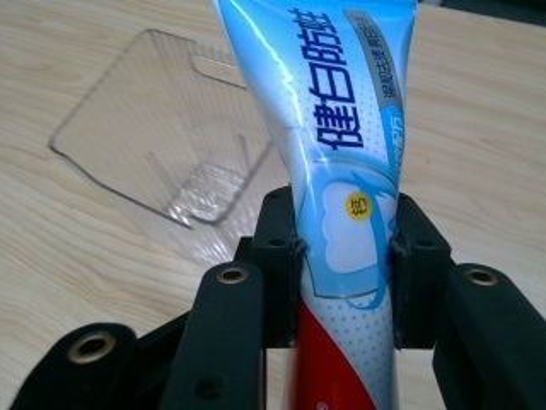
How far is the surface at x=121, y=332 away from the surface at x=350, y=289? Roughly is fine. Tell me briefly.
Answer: The distance is about 2 inches.
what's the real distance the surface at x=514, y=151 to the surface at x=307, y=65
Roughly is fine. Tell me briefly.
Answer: About 11 inches apart.
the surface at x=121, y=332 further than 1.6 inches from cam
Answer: Yes.
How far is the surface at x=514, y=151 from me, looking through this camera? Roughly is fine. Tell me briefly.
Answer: That's 11 inches.
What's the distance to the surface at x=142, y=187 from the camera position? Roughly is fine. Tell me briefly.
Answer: 10 inches, roughly.
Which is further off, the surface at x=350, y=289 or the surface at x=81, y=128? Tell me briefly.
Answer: The surface at x=81, y=128, I'd say.
